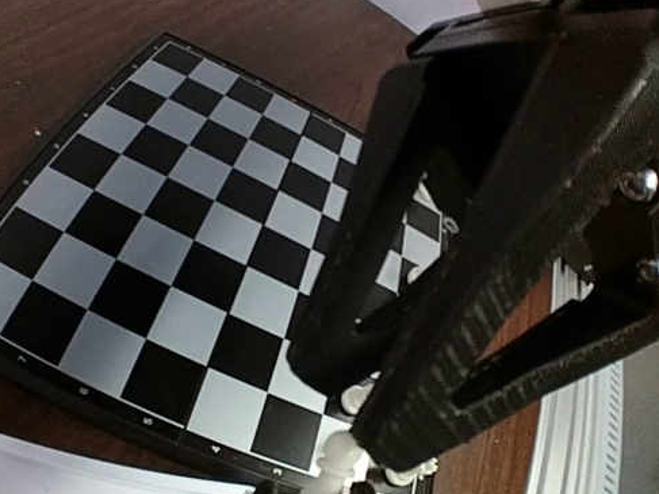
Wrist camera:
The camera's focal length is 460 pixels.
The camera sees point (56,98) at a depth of 26.2cm.
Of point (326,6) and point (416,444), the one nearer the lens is point (416,444).
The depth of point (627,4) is 6.7cm.
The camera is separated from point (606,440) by 34.5cm.
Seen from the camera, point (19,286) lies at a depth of 18.0cm.
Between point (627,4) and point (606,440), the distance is 41.0cm.
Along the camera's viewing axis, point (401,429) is 6.7cm out.
